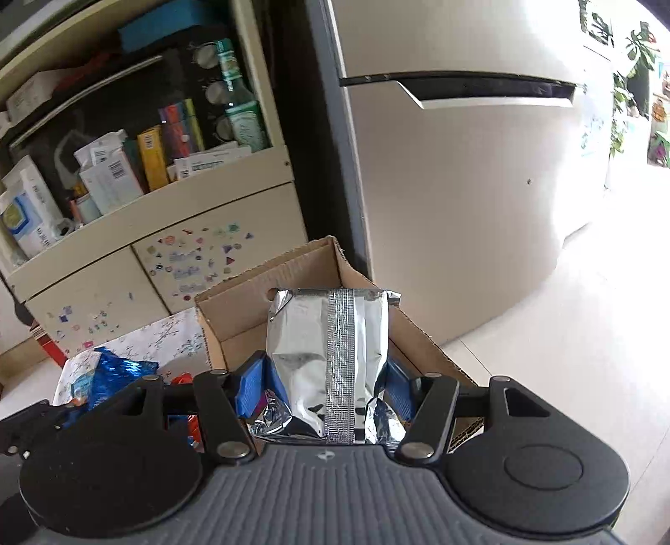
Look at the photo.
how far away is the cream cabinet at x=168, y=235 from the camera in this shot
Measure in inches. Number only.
16.3
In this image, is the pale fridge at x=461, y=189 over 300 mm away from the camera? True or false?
True
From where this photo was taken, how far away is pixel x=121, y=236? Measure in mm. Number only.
385
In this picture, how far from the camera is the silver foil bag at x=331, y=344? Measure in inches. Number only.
5.0
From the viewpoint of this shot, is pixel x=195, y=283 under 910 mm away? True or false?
True
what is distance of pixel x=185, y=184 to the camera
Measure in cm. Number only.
38.8
